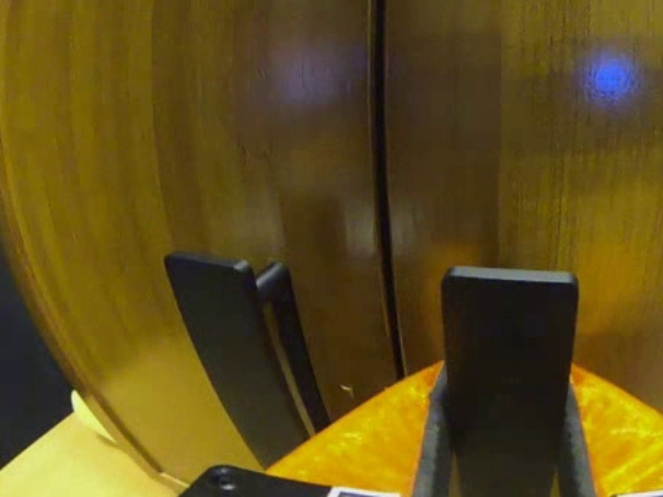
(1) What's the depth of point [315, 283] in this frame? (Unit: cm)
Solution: The depth is 15.8 cm.
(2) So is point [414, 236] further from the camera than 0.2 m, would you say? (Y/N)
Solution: N.
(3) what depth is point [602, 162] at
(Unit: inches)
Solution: Point [602, 162] sits about 3.9 in away.
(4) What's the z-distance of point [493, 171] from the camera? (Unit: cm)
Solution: Its depth is about 11.4 cm.
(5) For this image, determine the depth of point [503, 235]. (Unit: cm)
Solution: Looks like 12.1 cm.
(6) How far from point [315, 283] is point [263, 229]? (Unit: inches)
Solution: About 1.0 in, straight-line.
